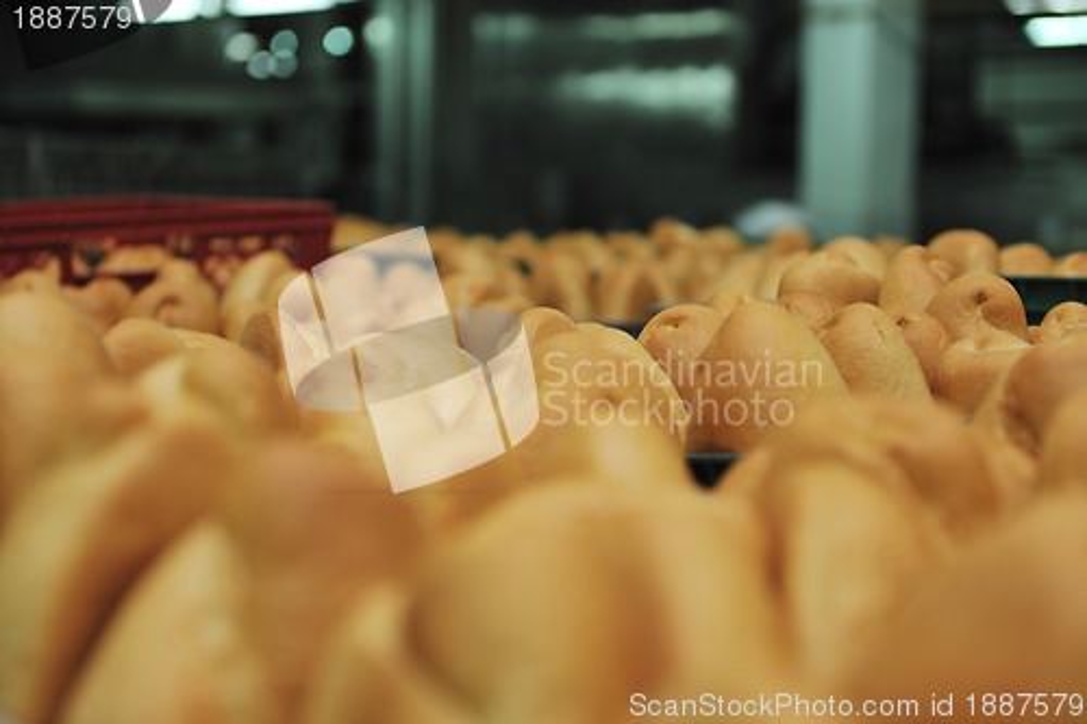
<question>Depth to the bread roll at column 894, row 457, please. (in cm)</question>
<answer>85</answer>
